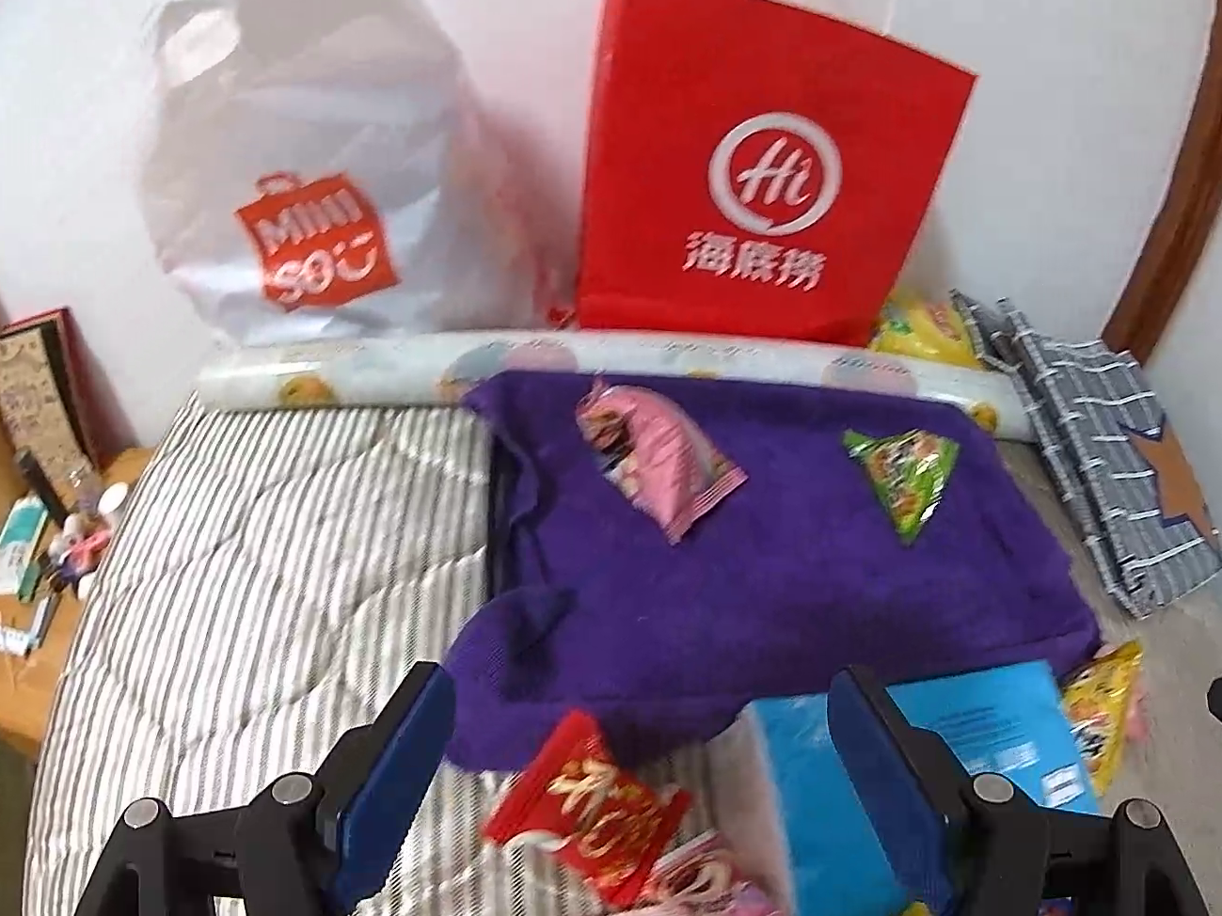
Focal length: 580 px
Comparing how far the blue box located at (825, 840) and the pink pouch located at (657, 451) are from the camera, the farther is the pink pouch.
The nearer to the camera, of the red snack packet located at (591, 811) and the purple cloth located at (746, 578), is the red snack packet.
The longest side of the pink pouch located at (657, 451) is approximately 8.6cm.
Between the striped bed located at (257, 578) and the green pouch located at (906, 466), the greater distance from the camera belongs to the green pouch.
